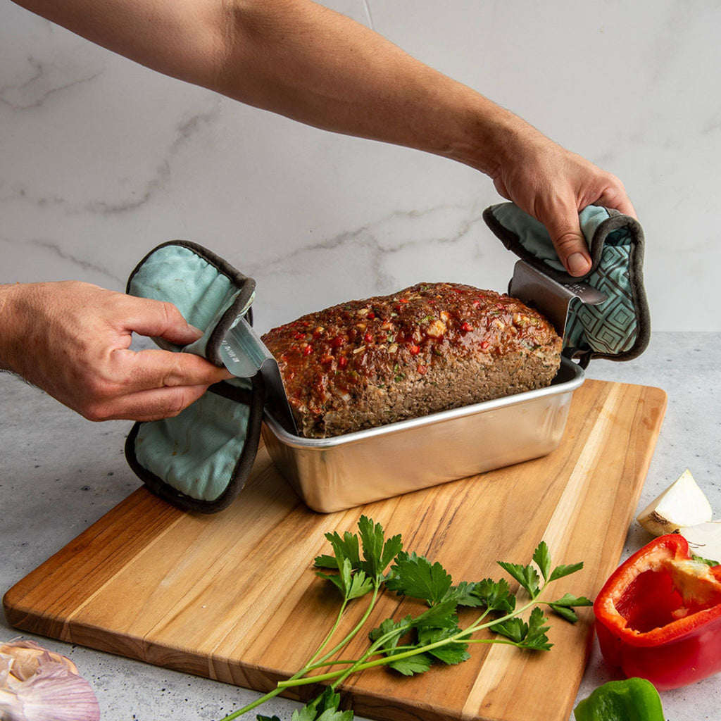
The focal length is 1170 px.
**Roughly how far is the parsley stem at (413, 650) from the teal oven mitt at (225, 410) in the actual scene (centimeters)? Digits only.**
23.0

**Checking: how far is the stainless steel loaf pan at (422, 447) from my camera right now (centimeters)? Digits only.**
83.1

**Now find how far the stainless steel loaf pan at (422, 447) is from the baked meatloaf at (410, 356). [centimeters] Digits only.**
6.5

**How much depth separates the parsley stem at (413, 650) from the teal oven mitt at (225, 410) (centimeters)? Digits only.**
13.5

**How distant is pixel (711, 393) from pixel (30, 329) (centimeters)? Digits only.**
59.2

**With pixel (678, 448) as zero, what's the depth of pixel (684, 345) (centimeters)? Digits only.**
22.3

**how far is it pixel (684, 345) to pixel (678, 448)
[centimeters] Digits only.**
24.8

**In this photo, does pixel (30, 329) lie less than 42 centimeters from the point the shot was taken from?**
no

